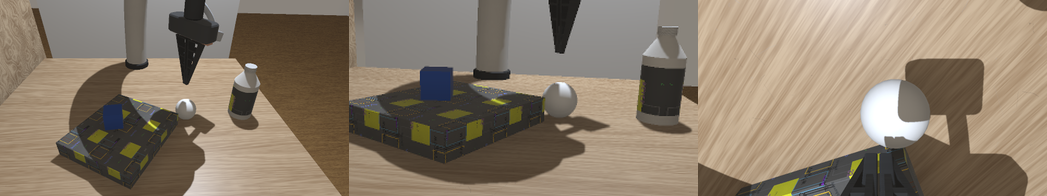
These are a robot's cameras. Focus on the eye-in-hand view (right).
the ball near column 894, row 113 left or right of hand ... right
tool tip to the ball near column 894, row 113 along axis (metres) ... 0.05
